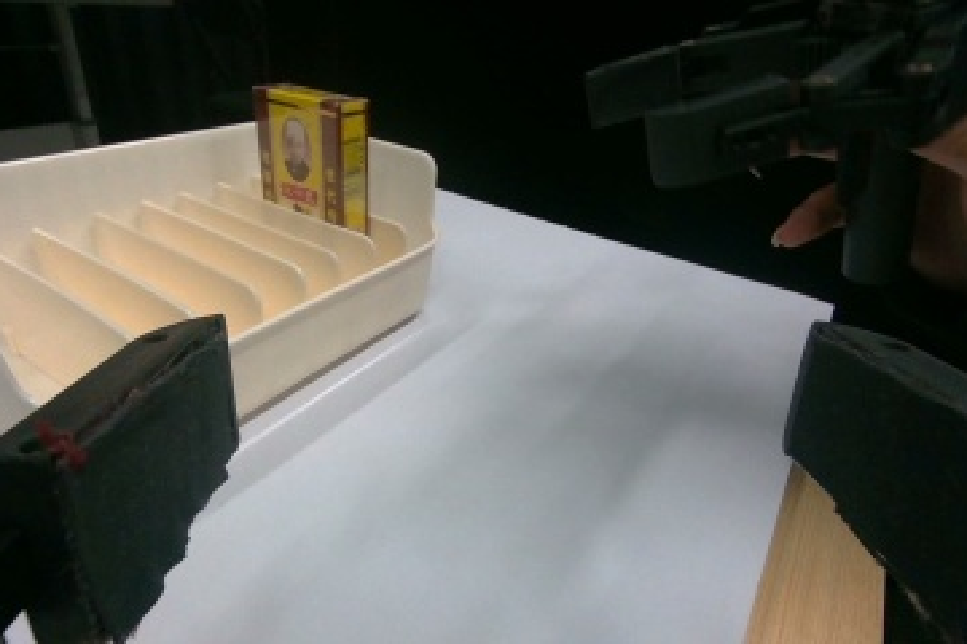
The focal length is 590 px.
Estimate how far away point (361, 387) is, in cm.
29.6
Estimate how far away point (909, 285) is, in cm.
24.7
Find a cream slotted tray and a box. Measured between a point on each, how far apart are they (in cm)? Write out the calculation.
Cream slotted tray: at (60, 250), depth ~ 26.4 cm
Box: at (312, 122), depth ~ 29.0 cm
Offset in the image plane ~ 12.8 cm
Depth offset = 29.0 - 26.4 = 2.6 cm
Total distance = sqrt(offset in the image plane**2 + depth offset**2) = sqrt(12.8**2 + 2.6**2) = 13.1 cm
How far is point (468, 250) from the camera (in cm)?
45.5
